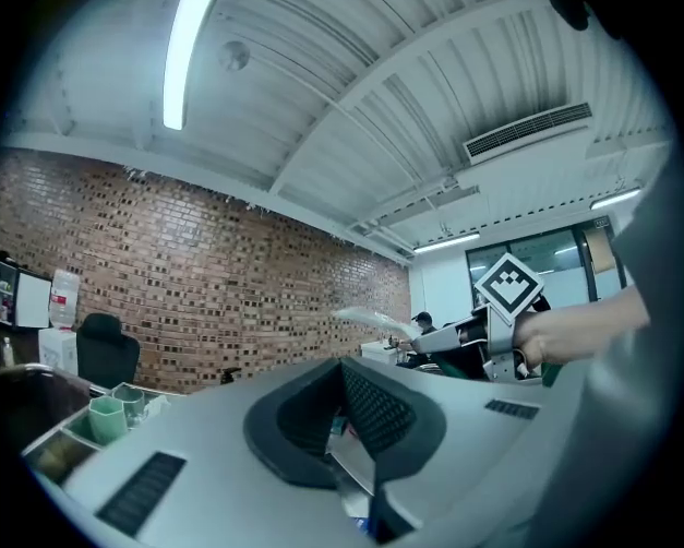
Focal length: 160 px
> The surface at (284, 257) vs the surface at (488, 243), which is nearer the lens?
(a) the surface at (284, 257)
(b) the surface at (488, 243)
a
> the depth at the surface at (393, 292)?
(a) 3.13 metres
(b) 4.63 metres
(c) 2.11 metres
b
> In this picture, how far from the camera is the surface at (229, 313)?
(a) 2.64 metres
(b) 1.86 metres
b
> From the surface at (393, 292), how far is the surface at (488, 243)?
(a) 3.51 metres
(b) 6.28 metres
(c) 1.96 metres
a
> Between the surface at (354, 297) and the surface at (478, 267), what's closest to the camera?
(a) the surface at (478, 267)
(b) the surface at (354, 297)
b
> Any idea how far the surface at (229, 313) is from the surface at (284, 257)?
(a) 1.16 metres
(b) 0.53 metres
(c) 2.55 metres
a
